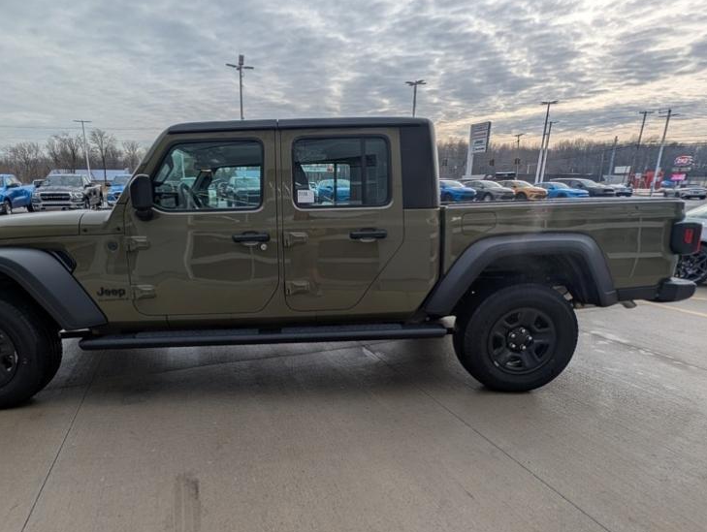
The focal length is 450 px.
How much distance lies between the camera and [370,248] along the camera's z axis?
3379 millimetres

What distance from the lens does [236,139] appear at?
10.6ft

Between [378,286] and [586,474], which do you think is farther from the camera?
[378,286]

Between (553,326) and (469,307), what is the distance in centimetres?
62

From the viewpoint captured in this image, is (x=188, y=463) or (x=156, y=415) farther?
(x=156, y=415)

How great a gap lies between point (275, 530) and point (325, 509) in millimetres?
283

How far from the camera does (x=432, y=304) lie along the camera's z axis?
3507 millimetres

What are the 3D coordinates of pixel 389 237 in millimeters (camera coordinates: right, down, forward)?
(248, -204, 3379)

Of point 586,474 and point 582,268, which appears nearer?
point 586,474

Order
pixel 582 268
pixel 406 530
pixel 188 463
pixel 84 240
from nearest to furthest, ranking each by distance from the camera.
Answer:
1. pixel 406 530
2. pixel 188 463
3. pixel 84 240
4. pixel 582 268

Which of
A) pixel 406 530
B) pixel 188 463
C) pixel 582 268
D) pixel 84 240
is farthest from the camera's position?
pixel 582 268

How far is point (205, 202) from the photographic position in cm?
323

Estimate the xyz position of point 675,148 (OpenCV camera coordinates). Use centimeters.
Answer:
(5415, -1986, 8367)

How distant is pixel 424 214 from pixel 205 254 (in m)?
1.63

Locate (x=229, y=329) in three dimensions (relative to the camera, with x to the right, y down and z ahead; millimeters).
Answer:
(-969, 497, 3416)

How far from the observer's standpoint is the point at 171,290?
320 cm

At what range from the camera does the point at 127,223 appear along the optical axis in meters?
3.08

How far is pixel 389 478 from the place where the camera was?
8.36 ft

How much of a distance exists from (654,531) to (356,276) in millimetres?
2146

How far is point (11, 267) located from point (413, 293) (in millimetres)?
2861

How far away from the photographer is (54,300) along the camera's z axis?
9.68ft

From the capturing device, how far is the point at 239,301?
10.9ft

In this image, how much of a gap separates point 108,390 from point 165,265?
4.05ft
